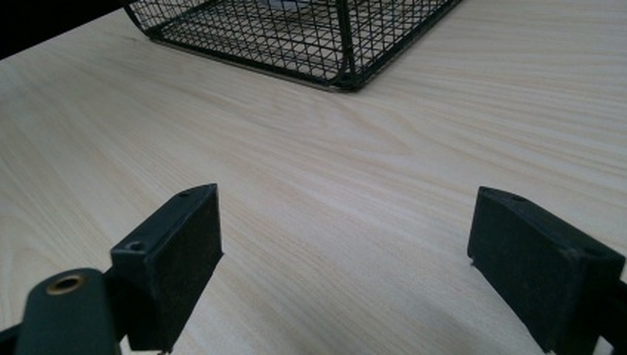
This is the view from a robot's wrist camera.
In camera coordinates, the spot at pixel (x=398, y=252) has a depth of 13.4 cm.
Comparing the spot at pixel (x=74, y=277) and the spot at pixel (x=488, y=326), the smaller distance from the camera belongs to the spot at pixel (x=74, y=277).
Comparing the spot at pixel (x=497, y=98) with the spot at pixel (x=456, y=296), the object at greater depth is the spot at pixel (x=497, y=98).
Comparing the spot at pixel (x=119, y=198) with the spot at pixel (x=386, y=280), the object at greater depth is the spot at pixel (x=119, y=198).
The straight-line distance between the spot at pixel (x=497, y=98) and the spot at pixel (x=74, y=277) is 21.1 cm.
